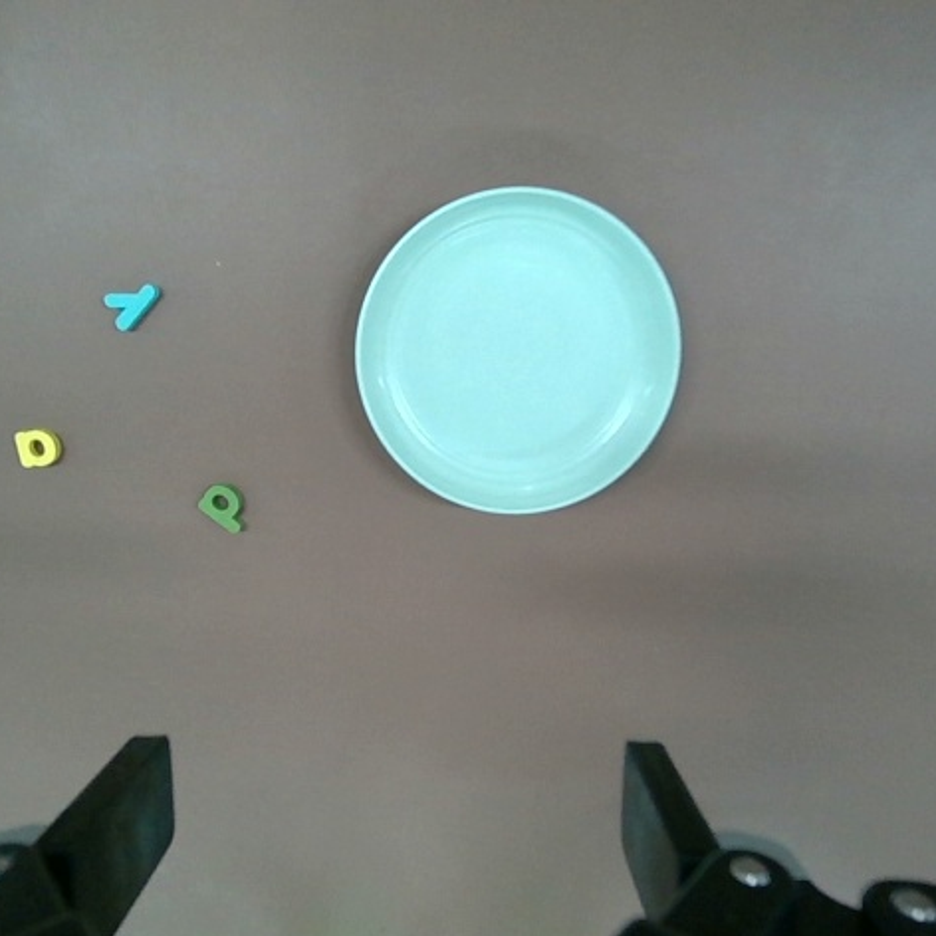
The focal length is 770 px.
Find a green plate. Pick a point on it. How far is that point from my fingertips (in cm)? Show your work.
Where the fingertips would meet: at (404, 758), depth: about 16.4 cm
Green plate: at (518, 350), depth: about 48.9 cm
Forward = object depth - fingertip depth = 48.9 - 16.4 = 32.5 cm
Right of the fingertips: about 5.1 cm
Down from the fingertips: about -14.2 cm
Distance = sqrt(forward^2 + right^2 + down^2) = sqrt(32.5^2 + 5.1^2 + (-14.2)^2) = 35.8 cm
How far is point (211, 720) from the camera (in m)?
0.562
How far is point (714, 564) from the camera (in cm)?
53.0
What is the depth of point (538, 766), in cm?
57.1
